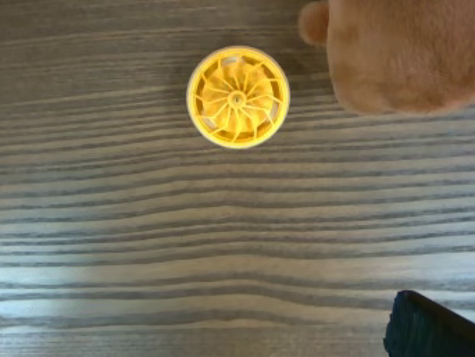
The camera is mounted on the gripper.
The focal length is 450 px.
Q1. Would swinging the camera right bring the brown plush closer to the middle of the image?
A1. yes

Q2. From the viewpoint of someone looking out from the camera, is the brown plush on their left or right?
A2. right

